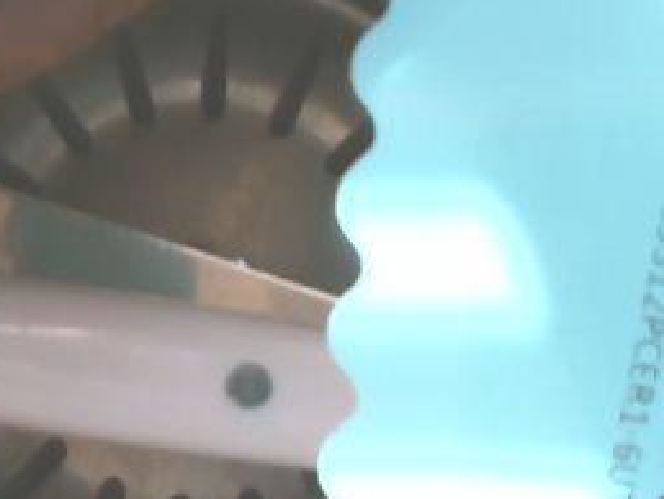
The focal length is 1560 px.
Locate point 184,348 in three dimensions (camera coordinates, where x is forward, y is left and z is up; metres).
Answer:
(0.163, 0.015, -0.010)

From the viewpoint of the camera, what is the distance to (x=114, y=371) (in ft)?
0.530

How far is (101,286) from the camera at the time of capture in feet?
0.562

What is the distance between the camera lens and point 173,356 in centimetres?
16.3

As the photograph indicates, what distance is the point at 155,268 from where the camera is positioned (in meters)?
0.173

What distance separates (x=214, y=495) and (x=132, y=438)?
0.120ft

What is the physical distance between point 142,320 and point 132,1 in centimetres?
4.8

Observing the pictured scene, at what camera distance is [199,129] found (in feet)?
0.664

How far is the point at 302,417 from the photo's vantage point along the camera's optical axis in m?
0.165

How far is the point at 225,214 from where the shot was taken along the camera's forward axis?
0.658 ft

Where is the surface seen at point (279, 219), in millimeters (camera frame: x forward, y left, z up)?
(199, 7, 4)

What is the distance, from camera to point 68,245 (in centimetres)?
17.2

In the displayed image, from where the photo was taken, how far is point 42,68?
12.3 centimetres

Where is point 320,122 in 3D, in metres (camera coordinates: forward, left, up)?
(0.203, 0.002, 0.016)
